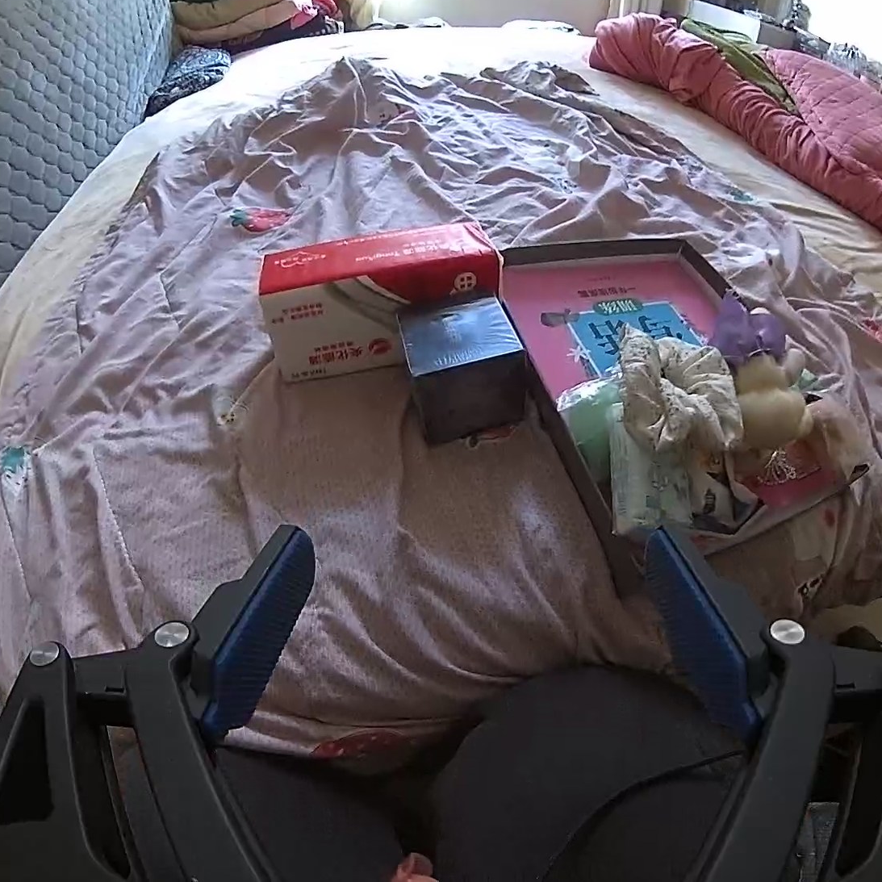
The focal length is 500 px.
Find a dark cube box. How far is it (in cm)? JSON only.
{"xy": [468, 362], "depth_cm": 30.8}
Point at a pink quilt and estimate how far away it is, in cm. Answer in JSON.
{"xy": [849, 155], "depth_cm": 65.9}
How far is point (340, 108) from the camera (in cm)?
65.4
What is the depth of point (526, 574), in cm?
28.0
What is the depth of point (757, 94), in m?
0.83
